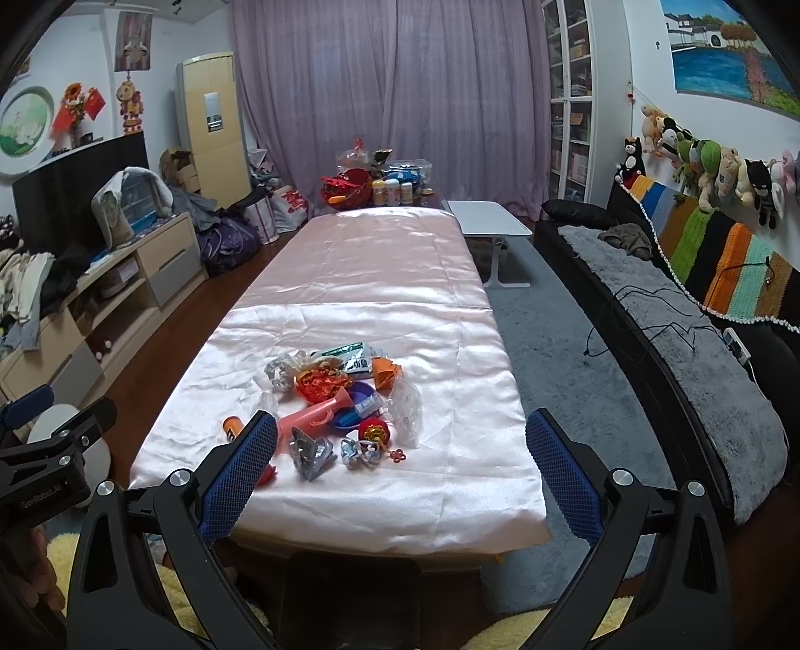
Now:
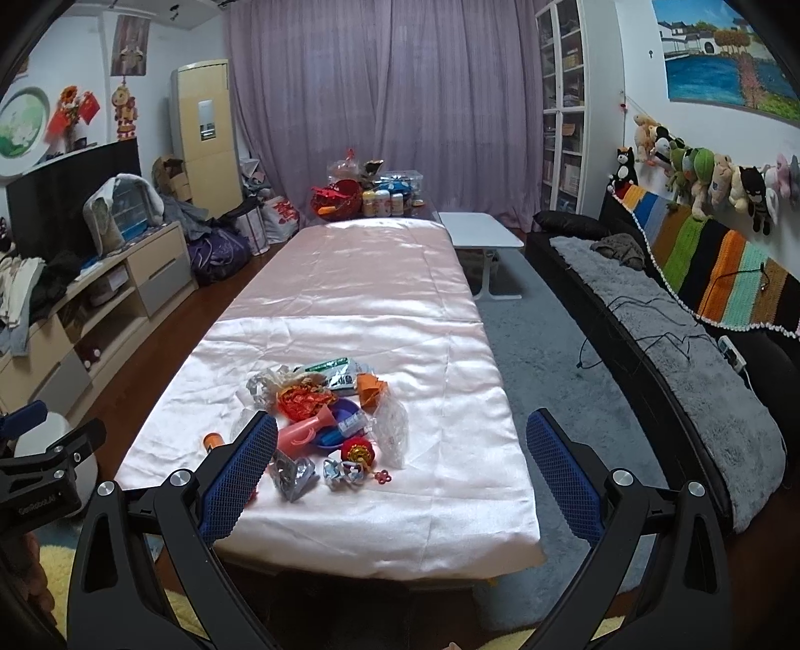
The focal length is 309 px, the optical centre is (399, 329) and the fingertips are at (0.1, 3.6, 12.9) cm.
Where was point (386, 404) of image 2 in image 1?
[401, 387]
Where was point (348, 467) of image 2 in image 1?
[365, 446]
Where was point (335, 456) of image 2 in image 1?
[353, 436]
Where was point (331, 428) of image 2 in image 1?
[348, 410]
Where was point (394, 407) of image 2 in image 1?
[408, 390]
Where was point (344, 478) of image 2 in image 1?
[361, 457]
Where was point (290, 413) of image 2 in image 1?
[308, 396]
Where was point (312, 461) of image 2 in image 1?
[330, 441]
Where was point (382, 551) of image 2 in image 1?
[397, 526]
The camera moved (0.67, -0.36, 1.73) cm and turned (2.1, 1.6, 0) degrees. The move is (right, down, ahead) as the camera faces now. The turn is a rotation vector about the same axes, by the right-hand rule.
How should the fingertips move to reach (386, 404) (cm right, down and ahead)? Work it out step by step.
Same point in image 1: (401, 387)
Lens distortion: small
Without the rotation = (401, 387) rotated by (-2.1, -1.6, 0) degrees = (392, 399)
Disparity in x = 392 - 386 = 6 px, too small to triangulate
Depth ~ 37.1 cm
Right of the camera ~ -1.6 cm
Down from the camera ~ 9.2 cm
From the fingertips = (right, down, depth) - fingertips = (-1.6, 9.2, 37.1) - (0.1, 3.6, 12.9) = (-1.7, 5.6, 24.2) cm
Would the fingertips close on that exact spot? no
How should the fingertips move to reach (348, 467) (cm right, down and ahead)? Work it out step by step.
Same point in image 1: (365, 446)
Lens distortion: small
Without the rotation = (365, 446) rotated by (-2.1, -1.6, 0) degrees = (356, 460)
Disparity in x = 356 - 348 = 8 px, too small to triangulate
Depth ~ 28.6 cm
Right of the camera ~ -5.1 cm
Down from the camera ~ 13.9 cm
From the fingertips = (right, down, depth) - fingertips = (-5.1, 13.9, 28.6) - (0.1, 3.6, 12.9) = (-5.2, 10.3, 15.7) cm
Would the fingertips close on that exact spot? no
